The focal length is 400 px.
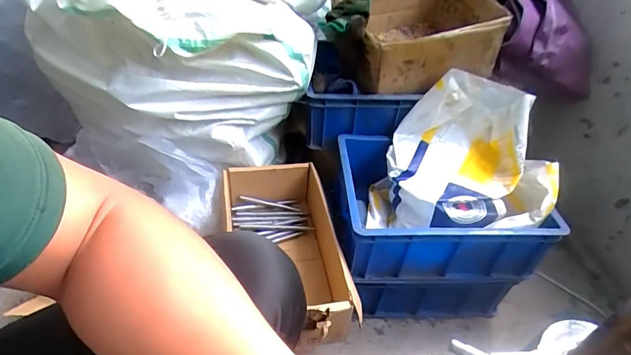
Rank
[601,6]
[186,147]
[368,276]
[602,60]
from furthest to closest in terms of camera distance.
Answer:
1. [601,6]
2. [602,60]
3. [186,147]
4. [368,276]

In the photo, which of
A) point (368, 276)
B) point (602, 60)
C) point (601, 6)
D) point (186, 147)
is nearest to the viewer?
point (368, 276)

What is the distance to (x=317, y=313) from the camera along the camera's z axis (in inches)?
24.73

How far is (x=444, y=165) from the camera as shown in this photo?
0.83 metres

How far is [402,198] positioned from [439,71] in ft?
0.88

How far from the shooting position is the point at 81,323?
11.60 inches

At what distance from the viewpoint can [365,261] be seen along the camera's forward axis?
0.74m

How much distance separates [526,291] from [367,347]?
0.40 metres

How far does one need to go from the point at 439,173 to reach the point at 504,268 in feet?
0.72

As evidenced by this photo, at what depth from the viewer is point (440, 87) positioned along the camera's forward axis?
0.79m

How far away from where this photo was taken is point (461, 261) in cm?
75.9

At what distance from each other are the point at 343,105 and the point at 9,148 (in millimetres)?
655

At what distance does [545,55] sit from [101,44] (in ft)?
3.06

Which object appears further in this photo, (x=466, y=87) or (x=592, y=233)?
(x=592, y=233)

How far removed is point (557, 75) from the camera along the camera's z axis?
3.117 ft

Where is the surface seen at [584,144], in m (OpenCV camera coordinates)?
(0.708, -0.086, 1.062)

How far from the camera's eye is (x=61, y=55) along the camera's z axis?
787 millimetres

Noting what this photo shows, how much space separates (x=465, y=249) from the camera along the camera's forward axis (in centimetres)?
73.8

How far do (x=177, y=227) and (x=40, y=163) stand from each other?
0.10m

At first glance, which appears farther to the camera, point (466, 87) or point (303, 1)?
point (303, 1)

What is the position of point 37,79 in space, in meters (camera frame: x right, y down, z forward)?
(-0.720, -0.255, 1.045)

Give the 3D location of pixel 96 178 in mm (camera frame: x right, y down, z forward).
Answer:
(-174, 1, 321)
